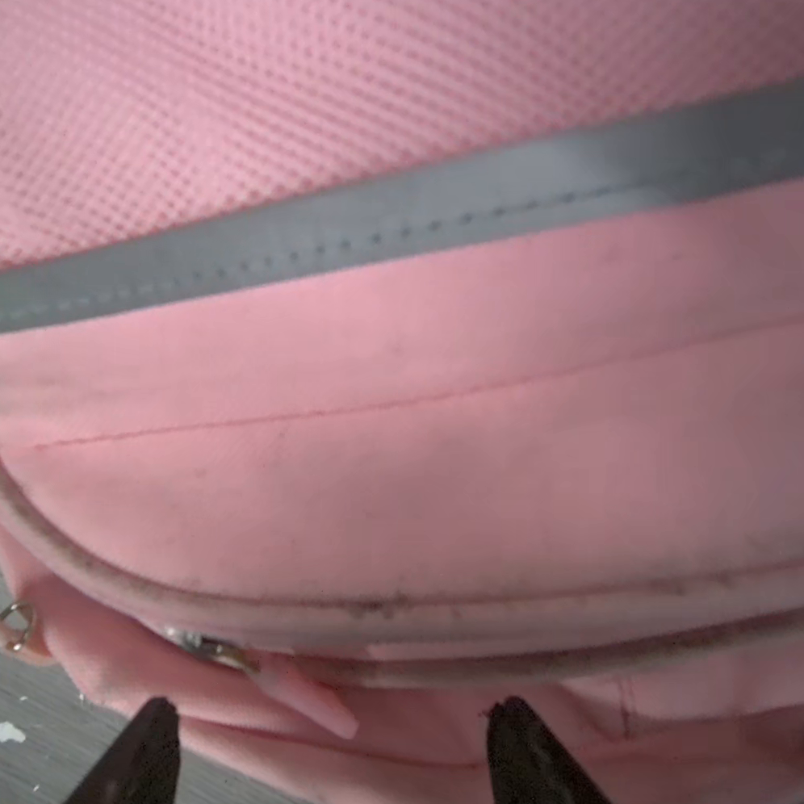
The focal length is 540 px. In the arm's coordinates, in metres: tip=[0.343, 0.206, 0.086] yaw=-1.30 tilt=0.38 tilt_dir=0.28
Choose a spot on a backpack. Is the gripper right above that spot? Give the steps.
Backpack: pixel (391, 273)
Where the gripper would land: (371, 572)
Offset right in the image ~ 0.001 m
Offset up in the image ~ 0.070 m
Image right, in the arm's axes = (cos(yaw), sin(yaw)) = (cos(-1.30), sin(-1.30)) = (0.267, -0.964)
Image up, in the arm's axes = (-sin(yaw), cos(yaw)) = (0.964, 0.267)
Move = offset right * image right + offset up * image up = 0.001 * (0.267, -0.964) + 0.070 * (0.964, 0.267) = (0.068, 0.018) m
New position = tip + move = (0.343, 0.206) + (0.068, 0.018) = (0.411, 0.224) m
Distance to move = sqrt(0.068**2 + 0.018**2) = 0.070 m
Lined up (within 0.02 m)? 0.070 >= 0.02, so no
